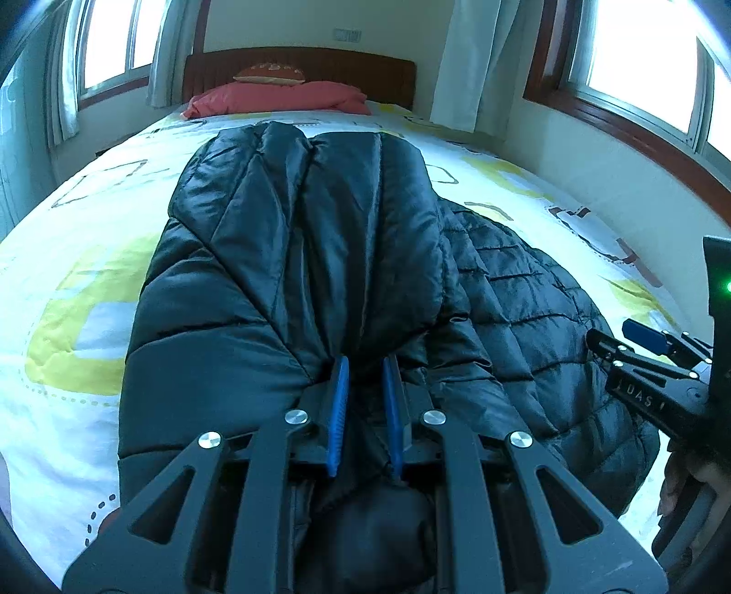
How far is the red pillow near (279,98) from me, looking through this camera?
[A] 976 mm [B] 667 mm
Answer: A
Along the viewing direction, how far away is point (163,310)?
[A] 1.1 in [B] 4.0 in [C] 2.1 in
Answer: B
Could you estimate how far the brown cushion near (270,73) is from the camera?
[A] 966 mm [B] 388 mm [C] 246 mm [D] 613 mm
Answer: A
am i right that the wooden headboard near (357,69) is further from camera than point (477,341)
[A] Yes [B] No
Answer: A
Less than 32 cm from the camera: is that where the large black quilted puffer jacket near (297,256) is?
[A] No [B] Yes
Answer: B
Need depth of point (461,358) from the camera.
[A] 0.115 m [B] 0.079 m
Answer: A
